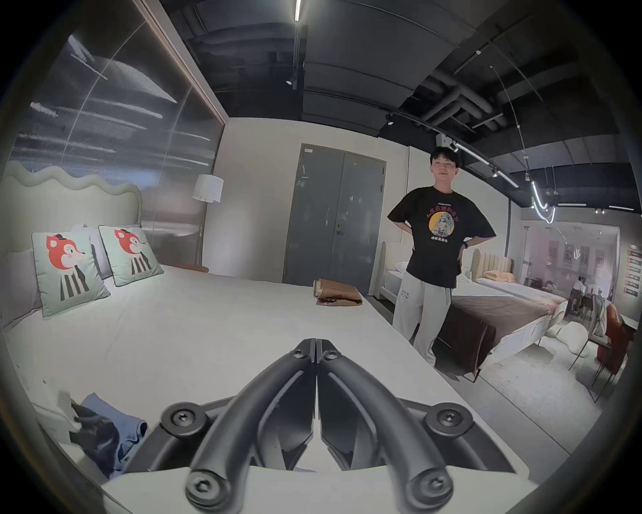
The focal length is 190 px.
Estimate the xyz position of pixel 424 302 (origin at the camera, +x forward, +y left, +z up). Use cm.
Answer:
(107.0, -65.2, -27.8)

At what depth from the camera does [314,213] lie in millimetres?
2877

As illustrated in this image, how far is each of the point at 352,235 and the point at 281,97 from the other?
2.78m

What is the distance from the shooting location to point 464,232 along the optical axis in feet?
3.08

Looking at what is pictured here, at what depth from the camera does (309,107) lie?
228.1cm

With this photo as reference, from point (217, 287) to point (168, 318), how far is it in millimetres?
467

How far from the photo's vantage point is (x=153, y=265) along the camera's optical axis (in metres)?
0.94

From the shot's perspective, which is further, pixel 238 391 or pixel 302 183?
pixel 302 183

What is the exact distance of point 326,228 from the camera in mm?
2932

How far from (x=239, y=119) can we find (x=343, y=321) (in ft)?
11.37

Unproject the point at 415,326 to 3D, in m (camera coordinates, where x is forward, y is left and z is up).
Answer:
(1.159, -0.652, -0.470)

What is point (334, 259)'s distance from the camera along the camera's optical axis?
3.02 meters

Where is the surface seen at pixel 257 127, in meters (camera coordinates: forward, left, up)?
(2.564, 1.046, 2.166)

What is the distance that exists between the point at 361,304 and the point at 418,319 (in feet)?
1.44

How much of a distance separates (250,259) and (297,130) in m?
2.24

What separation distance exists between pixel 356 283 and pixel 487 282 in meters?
2.82

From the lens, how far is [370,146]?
282.1 centimetres

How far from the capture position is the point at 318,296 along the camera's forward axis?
106.1 centimetres

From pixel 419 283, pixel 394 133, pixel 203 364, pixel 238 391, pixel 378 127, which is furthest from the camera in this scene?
pixel 394 133

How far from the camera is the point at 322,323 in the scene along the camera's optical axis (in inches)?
31.79

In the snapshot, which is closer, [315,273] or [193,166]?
[193,166]

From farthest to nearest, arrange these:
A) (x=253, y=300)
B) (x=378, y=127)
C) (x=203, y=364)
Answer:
1. (x=378, y=127)
2. (x=253, y=300)
3. (x=203, y=364)

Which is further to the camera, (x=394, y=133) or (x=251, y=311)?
(x=394, y=133)
